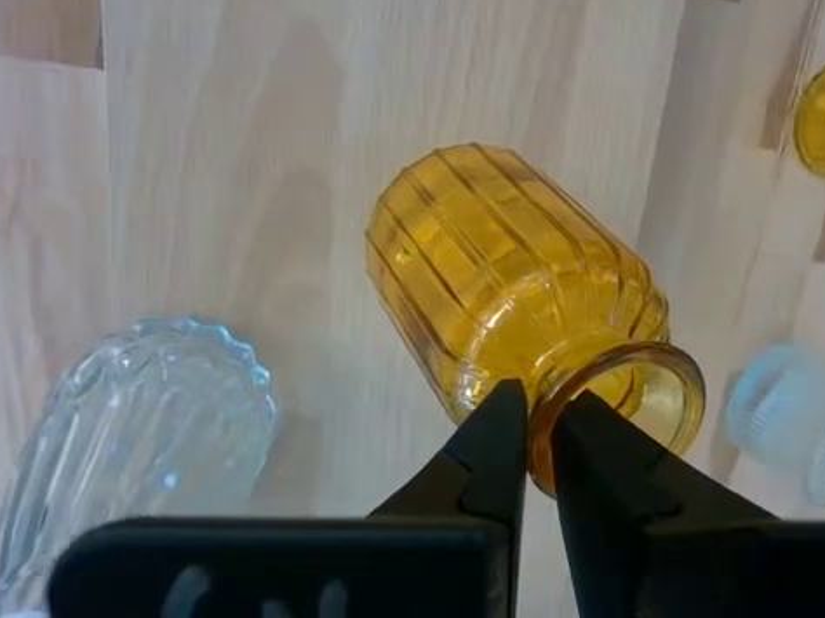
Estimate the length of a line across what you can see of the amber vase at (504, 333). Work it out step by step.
Real size ≈ 5.4 cm
Opposite edges: (428, 379), (636, 255)
Size in pixels = √((636 - 428)² + (379 - 255)²) = 242 px
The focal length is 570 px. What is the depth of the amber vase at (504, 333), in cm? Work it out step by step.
Depth = focal length · real size / size in pixels = 570 · 5.4 / 242 = 12.7 cm
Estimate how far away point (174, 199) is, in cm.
19.0
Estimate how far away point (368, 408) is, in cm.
23.2
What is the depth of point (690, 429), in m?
0.110
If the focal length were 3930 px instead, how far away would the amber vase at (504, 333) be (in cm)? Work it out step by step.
Depth = focal length · real size / size in pixels = 3930 · 5.4 / 242 = 87.7 cm
